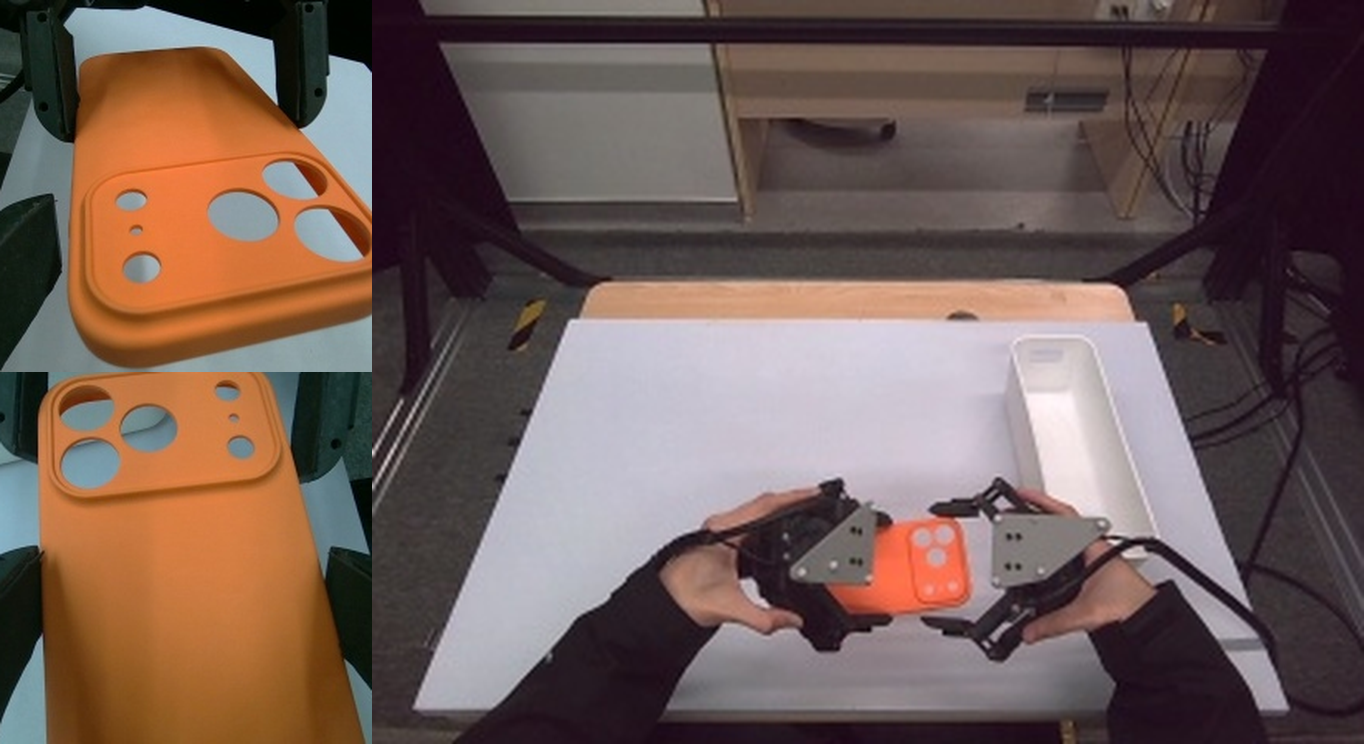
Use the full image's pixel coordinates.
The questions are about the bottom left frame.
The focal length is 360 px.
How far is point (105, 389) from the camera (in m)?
0.103
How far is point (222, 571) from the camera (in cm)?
8.7
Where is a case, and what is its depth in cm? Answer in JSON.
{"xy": [182, 595], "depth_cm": 8.6}
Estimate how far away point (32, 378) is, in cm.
11.7
